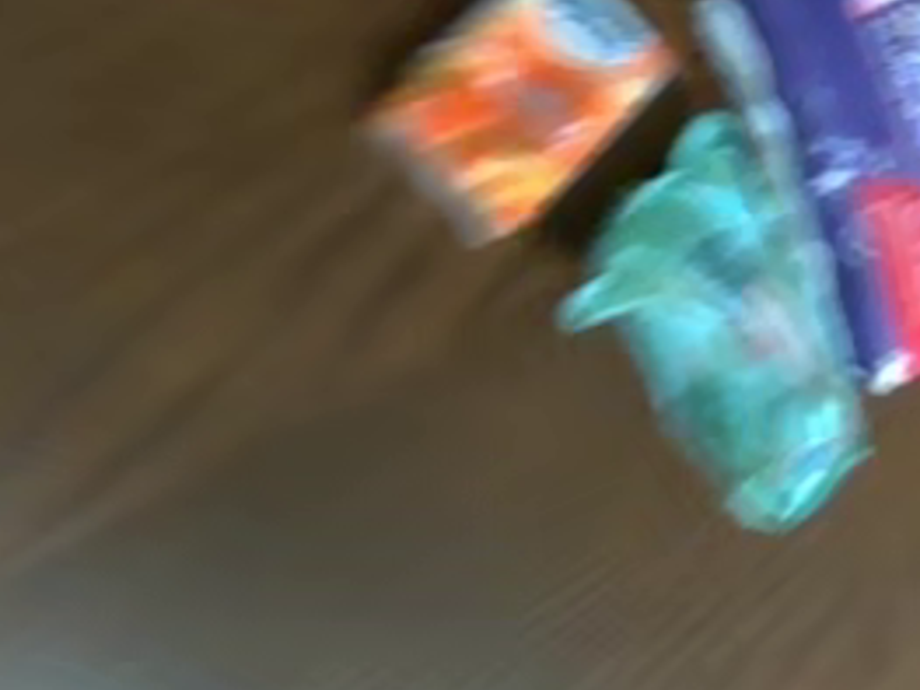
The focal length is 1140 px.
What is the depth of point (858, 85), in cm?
32.4
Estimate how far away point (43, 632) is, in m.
0.323
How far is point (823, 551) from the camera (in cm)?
39.4
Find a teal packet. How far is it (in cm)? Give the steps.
Location: (708, 278)
Edges: (654, 406), (820, 256)
Apparent size = √((820 - 654)² + (406 - 256)²) = 224 px
Real size ≈ 7.0 cm
Depth = focal length · real size / apparent size = 1140 · 7.0 / 224 = 35.6 cm
